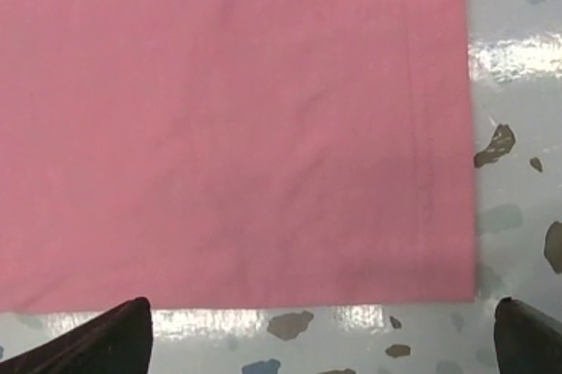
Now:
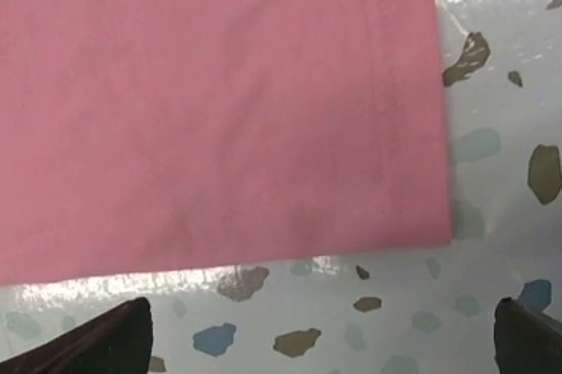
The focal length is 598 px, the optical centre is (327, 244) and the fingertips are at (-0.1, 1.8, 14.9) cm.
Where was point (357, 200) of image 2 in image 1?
[394, 258]
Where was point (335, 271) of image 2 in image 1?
[372, 320]
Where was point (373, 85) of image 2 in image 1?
[414, 162]
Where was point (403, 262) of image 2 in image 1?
[432, 315]
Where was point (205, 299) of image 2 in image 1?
[256, 336]
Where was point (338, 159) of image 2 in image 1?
[380, 222]
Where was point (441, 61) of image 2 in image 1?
[473, 146]
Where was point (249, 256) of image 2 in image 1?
[297, 301]
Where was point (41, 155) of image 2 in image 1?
[130, 202]
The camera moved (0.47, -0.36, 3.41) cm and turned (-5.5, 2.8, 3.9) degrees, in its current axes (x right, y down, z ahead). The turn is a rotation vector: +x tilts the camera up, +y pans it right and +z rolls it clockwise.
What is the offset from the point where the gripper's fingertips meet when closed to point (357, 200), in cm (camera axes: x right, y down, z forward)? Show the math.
Match in image 1: (394, 258)
Lens distortion: small
Corrected for the turn = (394, 258) rotated by (5.5, -2.8, -3.9) degrees = (364, 197)
Disparity in x = 364 − 357 = 7 px, too small to triangulate
Depth by eye ≈ 21.2 cm
Right of the camera = (x − centre x) × depth / focal length = (357 − 327) × 21.2 / 598 = 1.1 cm
Down from the camera = (y − centre y) × depth / focal length = (200 − 244) × 21.2 / 598 = -1.6 cm
From the fingertips = (right, down, depth) − fingertips = (1.1, -1.6, 21.2) − (-0.1, 1.8, 14.9) = (1.2, -3.4, 6.3) cm
Would the fingertips close on that exact spot? no
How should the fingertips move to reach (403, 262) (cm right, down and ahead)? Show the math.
Match in image 1: (432, 315)
Lens distortion: small, but the point shifts too little to triangulate reliably
Depth by eye ≈ 21.6 cm
Right of the camera = (x − centre x) × depth / focal length = (403 − 327) × 21.6 / 598 = 2.7 cm
Down from the camera = (y − centre y) × depth / focal length = (262 − 244) × 21.6 / 598 = 0.7 cm
From the fingertips = (right, down, depth) − fingertips = (2.7, 0.7, 21.6) − (-0.1, 1.8, 14.9) = (2.8, -1.1, 6.7) cm
Would the fingertips close on that exact spot? no
